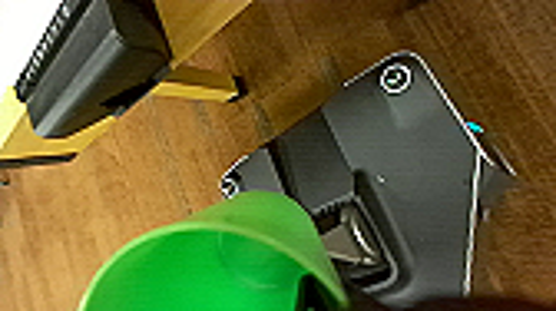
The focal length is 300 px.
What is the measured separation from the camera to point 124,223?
1856 mm

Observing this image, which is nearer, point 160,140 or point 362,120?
point 362,120

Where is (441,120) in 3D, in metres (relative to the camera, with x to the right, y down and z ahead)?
(0.299, -0.063, 0.544)

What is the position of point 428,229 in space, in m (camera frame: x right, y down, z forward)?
(0.284, 0.141, 0.562)

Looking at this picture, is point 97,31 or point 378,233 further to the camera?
point 378,233

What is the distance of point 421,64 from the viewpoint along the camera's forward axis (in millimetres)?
568

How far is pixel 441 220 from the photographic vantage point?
54.8 centimetres

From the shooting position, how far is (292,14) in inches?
40.67

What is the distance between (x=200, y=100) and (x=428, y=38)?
36.70 inches

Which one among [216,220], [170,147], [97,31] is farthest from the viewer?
[170,147]

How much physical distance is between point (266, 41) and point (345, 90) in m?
0.564

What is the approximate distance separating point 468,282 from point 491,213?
1.032 ft

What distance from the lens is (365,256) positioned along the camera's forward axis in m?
0.561

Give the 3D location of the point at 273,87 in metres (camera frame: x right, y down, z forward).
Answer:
(-0.016, -0.251, 1.108)

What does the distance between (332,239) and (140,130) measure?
142.9cm

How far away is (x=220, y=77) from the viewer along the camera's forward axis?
1.079 metres

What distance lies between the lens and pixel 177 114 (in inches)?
57.27

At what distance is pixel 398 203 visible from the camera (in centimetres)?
59.5

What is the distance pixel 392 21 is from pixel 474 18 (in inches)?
7.89

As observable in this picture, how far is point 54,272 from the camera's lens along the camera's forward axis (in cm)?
266.6

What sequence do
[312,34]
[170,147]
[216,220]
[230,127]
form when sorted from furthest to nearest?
[170,147]
[230,127]
[312,34]
[216,220]

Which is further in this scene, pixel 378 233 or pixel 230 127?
pixel 230 127

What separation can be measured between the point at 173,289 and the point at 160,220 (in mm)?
1604
